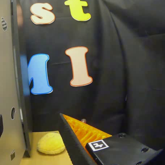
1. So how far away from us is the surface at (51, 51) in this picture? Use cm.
77.3
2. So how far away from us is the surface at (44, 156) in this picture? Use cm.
51.0
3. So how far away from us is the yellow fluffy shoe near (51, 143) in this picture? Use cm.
55.3
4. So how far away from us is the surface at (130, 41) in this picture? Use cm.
83.5
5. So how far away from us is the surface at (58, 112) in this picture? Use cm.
83.5
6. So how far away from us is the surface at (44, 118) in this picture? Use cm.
80.9
